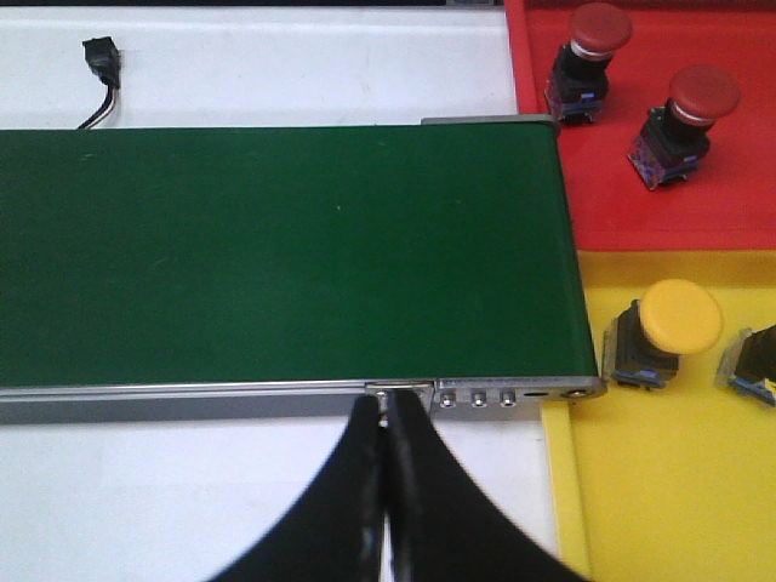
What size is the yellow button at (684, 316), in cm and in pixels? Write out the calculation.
Real span ≈ 3.7 cm
Edge pixels: (639, 316), (720, 316)
Apparent span = 720 - 639 = 81 px
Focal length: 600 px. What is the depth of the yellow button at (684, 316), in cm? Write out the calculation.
Distance = focal length * real span / apparent span = 600 * 3.7 / 81 = 27.4 cm
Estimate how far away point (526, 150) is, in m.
0.331
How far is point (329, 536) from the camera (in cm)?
6.8
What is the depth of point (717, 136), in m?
0.415
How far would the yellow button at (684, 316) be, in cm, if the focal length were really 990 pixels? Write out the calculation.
Distance = focal length * real span / apparent span = 990 * 3.7 / 81 = 45.2 cm
